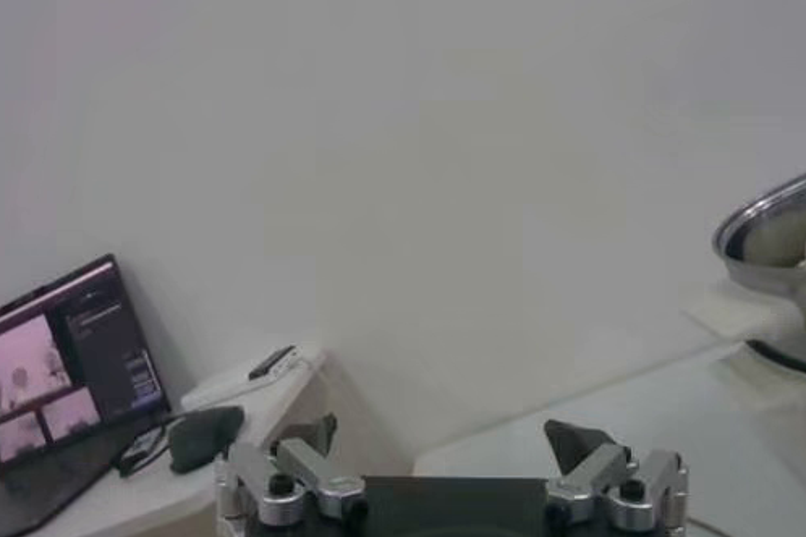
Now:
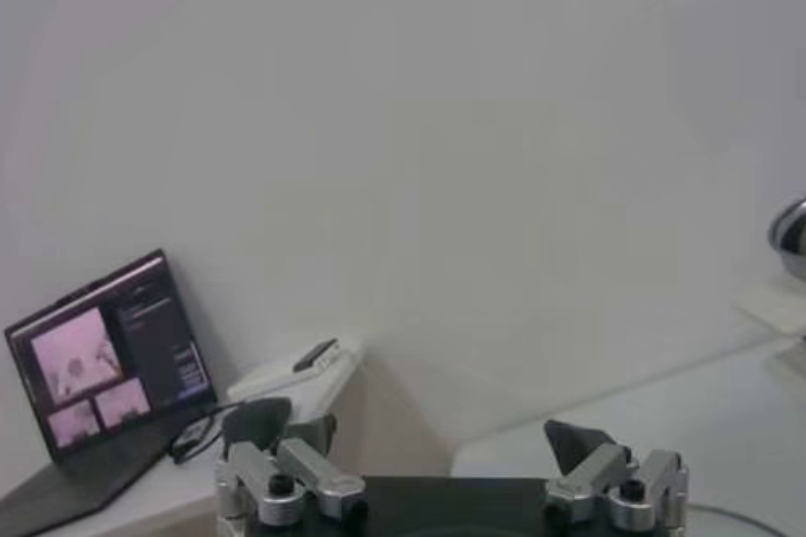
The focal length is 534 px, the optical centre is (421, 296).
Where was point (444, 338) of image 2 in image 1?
[403, 344]
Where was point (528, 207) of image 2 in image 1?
[486, 213]
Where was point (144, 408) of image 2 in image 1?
[94, 418]
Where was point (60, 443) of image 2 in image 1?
[3, 458]
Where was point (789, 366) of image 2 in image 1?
[732, 370]
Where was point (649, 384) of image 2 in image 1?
[606, 388]
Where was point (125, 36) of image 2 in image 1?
[72, 33]
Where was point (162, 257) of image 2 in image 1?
[113, 262]
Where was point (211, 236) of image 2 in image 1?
[164, 241]
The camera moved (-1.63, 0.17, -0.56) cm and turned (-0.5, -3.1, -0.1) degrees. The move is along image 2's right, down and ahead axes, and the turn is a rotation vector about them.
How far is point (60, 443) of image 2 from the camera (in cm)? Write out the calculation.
Same point in image 1: (3, 458)
Lens distortion: small
Without the rotation = (3, 458) rotated by (0.5, 3.1, 0.1) degrees = (48, 446)
Parallax in x = 48 - 60 = -12 px
Pixels from centre = 48 - 421 = -373 px
Depth = (focal length * move right - pixels from centre * move ahead) / parallax = (534 * (-1.63) - (-373) * (-0.56)) / (-12) = (-870.42 - 208.88) / (-12) = -1079.3 / (-12) = 89.9 cm
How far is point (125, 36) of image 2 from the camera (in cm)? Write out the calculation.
Same point in image 1: (72, 33)
Lens distortion: small
Without the rotation = (72, 33) rotated by (0.5, 3.1, 0.1) degrees = (111, 35)
Parallax in x = 111 - 125 = -14 px
Pixels from centre = 111 - 421 = -310 px
Depth = (focal length * move right - pixels from centre * move ahead) / parallax = (534 * (-1.63) - (-310) * (-0.56)) / (-14) = (-870.42 - 173.6) / (-14) = -1044.02 / (-14) = 74.6 cm
